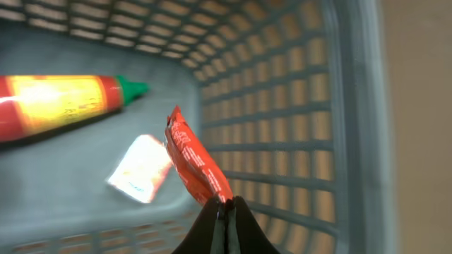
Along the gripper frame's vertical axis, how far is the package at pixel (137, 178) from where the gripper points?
Move the gripper 12.3 centimetres down.
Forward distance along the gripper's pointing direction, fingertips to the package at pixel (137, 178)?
The package at pixel (137, 178): 17.2 centimetres.
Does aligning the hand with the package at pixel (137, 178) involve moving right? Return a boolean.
false
